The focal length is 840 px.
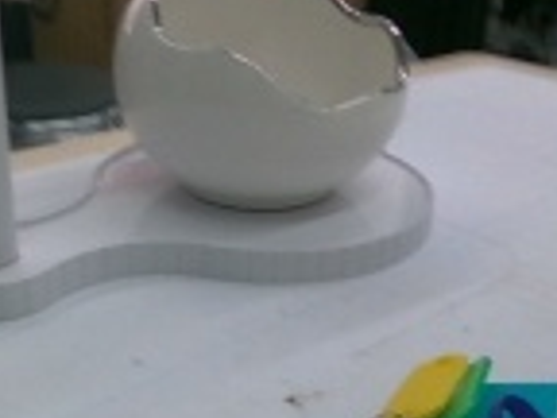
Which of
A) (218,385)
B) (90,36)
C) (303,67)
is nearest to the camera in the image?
(218,385)

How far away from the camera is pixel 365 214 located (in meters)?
0.397

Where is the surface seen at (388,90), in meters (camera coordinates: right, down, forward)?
(0.047, -0.050, 0.370)

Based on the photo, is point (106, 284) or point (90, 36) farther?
point (90, 36)

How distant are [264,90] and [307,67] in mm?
97

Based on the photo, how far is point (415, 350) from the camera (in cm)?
31.2

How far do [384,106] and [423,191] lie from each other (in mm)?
76

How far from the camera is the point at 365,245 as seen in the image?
367 mm

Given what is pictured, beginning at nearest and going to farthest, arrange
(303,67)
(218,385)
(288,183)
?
(218,385) < (288,183) < (303,67)

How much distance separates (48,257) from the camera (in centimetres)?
33.6

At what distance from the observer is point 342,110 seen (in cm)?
35.1

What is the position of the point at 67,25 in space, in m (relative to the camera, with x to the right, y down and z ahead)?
(-0.616, -0.531, 2.470)

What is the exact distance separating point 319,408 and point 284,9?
23.1cm

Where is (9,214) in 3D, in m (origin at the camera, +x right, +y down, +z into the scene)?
(-0.105, 0.002, 0.324)

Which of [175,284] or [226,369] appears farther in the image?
[175,284]

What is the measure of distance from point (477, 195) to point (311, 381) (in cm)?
21.1

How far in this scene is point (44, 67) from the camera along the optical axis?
1.472 metres

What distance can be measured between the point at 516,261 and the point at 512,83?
359 mm

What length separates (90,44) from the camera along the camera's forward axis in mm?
2459

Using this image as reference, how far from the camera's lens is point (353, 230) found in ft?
1.239

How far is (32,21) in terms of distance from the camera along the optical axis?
2.313 metres

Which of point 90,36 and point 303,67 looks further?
point 90,36

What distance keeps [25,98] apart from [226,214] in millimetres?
985
